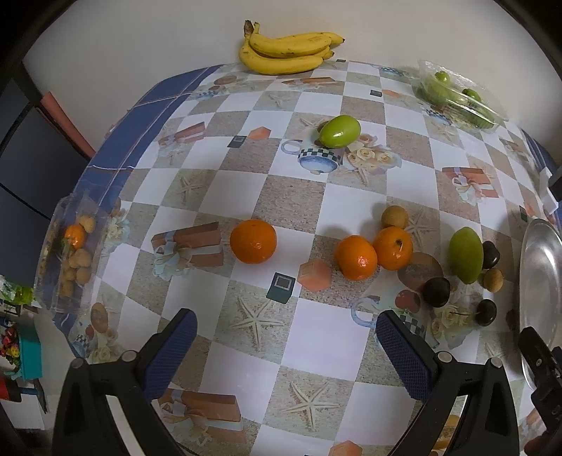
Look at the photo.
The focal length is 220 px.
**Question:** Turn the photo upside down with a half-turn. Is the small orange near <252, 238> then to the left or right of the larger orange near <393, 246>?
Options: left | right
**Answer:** right

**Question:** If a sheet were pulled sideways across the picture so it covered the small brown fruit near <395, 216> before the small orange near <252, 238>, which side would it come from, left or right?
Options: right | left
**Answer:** right

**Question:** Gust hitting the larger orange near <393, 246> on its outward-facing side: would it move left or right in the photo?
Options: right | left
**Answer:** left

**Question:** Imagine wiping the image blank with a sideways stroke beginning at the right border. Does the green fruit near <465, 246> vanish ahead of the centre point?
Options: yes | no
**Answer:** yes

